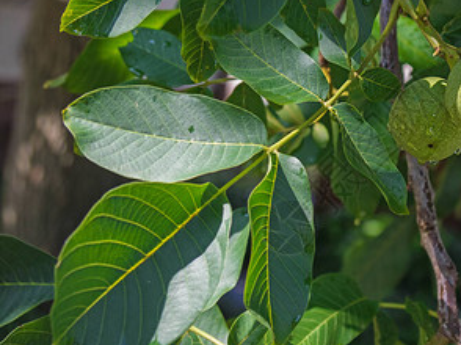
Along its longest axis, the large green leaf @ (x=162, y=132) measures 99 mm.
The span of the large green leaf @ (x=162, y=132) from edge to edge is 44 mm.
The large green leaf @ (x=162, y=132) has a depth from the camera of 570 mm.
